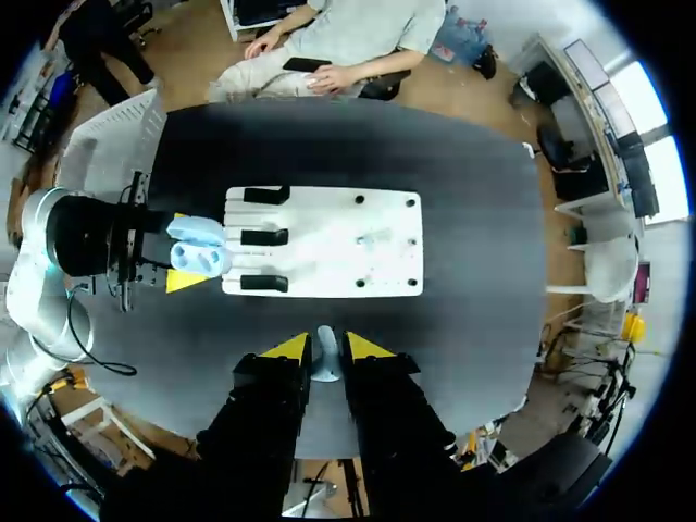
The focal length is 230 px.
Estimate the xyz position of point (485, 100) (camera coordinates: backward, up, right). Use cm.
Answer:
(-125.5, 124.5, 121.5)

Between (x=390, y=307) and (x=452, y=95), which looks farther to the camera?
(x=452, y=95)

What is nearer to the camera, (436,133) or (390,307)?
(390,307)

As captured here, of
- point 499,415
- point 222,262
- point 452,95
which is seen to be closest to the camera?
point 222,262

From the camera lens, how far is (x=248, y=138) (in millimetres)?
328

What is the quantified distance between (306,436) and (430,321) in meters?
0.30

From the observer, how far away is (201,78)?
1075mm

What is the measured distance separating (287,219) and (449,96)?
1663 mm

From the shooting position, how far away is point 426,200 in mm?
348

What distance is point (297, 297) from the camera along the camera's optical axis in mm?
321

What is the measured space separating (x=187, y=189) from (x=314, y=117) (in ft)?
0.80

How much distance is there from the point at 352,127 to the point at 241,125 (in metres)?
0.19

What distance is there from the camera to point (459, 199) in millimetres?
355

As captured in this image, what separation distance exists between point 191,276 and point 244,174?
223mm

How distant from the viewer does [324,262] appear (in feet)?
1.05

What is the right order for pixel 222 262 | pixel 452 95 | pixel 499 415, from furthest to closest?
pixel 452 95 > pixel 499 415 > pixel 222 262

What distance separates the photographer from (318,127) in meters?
0.34

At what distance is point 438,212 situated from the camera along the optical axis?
349 millimetres

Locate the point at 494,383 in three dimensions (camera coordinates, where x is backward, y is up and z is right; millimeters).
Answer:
(-346, -277, 338)

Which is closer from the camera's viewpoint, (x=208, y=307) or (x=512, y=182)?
(x=208, y=307)

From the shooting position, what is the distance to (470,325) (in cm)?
34.5

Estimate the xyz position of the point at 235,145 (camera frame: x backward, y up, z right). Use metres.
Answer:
(-0.325, 0.180, -0.166)

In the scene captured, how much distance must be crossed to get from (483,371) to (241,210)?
20.61 inches
